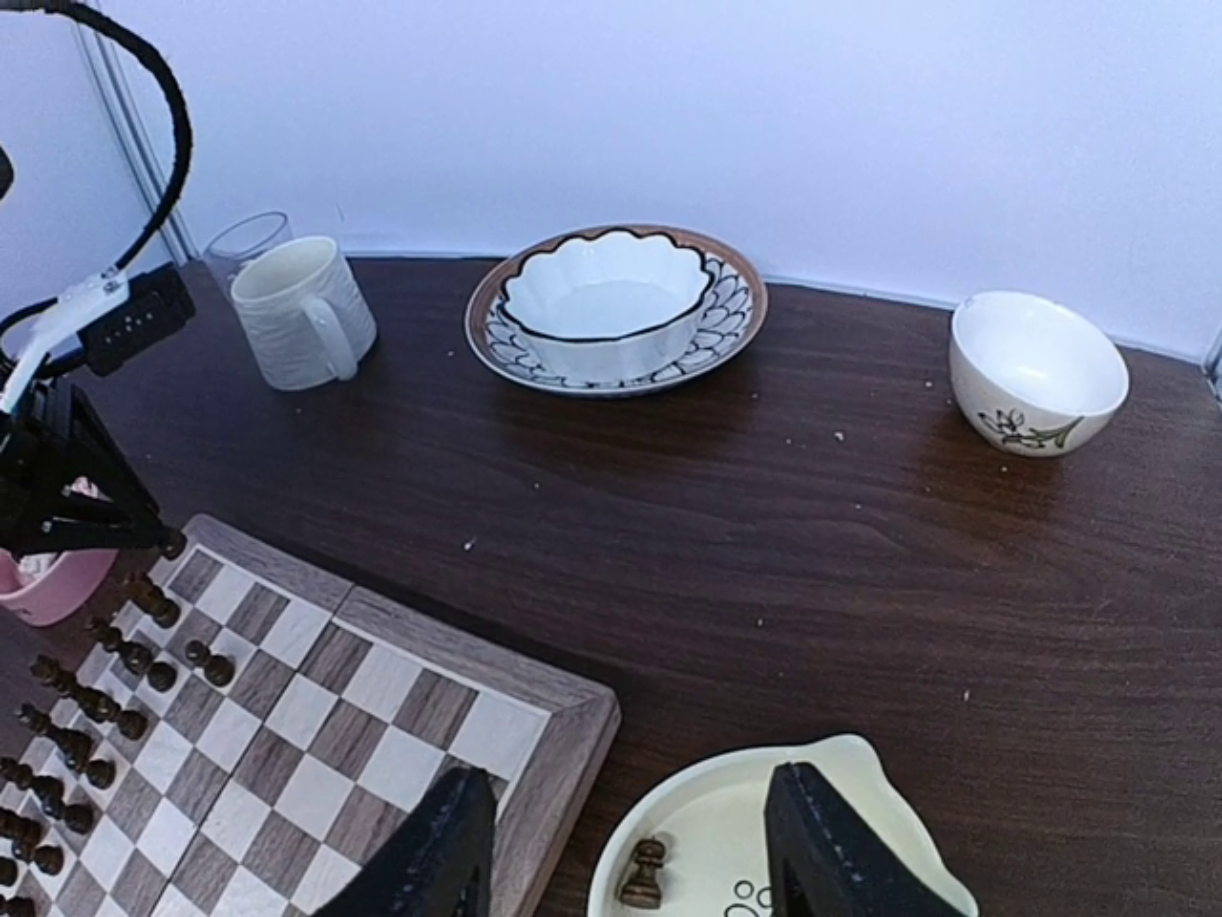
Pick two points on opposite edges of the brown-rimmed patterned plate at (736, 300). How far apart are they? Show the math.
Actual size: about 20.5 cm
Opposite edges: (466, 310), (766, 310)
Size in pixels = 766 - 466 = 300 px
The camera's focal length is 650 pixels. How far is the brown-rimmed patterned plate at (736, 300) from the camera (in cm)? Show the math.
Depth = focal length * actual size / size in pixels = 650 * 20.5 / 300 = 44.4 cm
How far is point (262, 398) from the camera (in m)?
0.458
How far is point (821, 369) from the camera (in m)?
0.421
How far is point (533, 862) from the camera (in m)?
0.208
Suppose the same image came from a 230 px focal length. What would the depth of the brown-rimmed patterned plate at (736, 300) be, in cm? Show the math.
Depth = focal length * actual size / size in pixels = 230 * 20.5 / 300 = 15.7 cm
